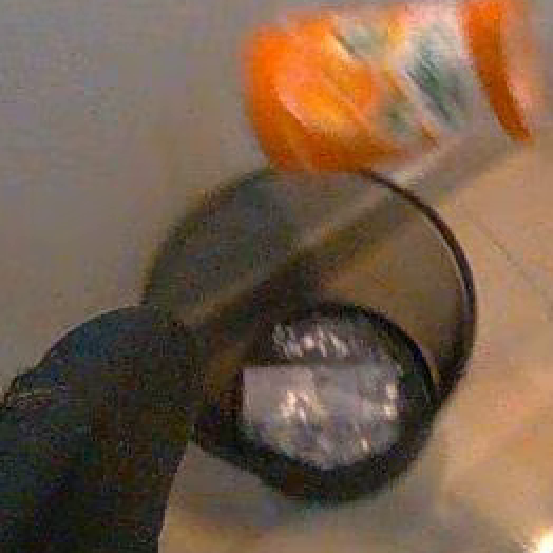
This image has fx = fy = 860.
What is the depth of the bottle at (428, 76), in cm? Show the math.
Real span ≈ 9.9 cm
Opposite edges: (247, 104), (537, 60)
Apparent span = √((537 - 247)² + (104 - 60)²) = 293 px
Distance from the camera = focal length × real span / apparent span = 860 × 9.9 / 293 = 29.1 cm
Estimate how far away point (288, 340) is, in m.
0.847
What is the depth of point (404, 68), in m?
0.274
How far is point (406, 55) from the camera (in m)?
0.274
